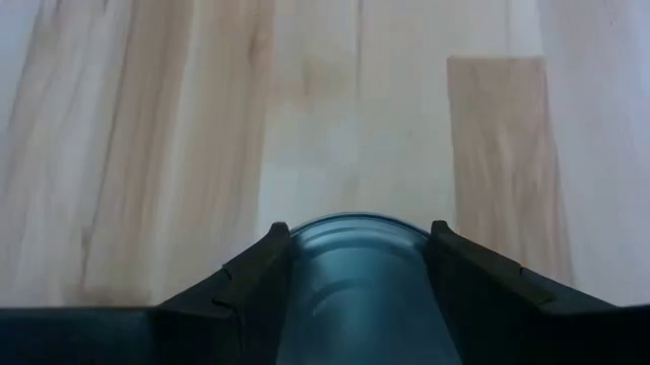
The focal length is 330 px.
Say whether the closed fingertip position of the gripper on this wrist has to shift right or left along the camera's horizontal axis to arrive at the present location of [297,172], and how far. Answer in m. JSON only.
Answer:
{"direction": "left", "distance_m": 0.022}

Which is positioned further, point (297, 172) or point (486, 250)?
point (297, 172)

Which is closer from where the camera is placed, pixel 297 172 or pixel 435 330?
pixel 435 330

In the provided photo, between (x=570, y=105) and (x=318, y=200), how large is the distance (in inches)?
4.04

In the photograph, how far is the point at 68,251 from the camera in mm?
125

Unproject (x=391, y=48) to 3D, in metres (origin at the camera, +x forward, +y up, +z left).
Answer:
(0.131, 0.055, -0.025)

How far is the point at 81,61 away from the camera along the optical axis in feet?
0.450

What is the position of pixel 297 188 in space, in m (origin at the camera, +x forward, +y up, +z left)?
(0.125, -0.001, 0.012)

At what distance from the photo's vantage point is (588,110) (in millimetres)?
124

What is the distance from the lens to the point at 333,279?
10.4cm

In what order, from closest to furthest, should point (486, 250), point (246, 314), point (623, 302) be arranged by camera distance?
point (246, 314) → point (486, 250) → point (623, 302)

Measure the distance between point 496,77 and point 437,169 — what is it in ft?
0.144

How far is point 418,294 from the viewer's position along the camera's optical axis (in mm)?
103

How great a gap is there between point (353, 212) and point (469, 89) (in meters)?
0.066

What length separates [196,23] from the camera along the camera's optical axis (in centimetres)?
13.7

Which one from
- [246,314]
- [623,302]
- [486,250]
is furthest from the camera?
[623,302]

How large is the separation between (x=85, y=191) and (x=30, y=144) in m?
0.032

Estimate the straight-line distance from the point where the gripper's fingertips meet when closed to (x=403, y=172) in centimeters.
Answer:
3.3

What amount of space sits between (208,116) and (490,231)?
0.380 feet

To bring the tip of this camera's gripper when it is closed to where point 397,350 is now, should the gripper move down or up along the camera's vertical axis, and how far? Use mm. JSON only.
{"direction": "down", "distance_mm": 33}

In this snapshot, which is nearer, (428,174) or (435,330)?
(435,330)

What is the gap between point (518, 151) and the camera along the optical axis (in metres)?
0.123

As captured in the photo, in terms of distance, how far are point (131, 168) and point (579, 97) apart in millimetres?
176

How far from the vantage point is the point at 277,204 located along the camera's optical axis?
124mm

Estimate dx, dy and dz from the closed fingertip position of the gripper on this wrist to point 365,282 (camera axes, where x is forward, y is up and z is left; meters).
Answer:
(-0.006, -0.012, -0.002)

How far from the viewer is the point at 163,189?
0.417 ft

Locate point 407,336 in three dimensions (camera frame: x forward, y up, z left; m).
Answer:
(0.103, -0.047, -0.025)
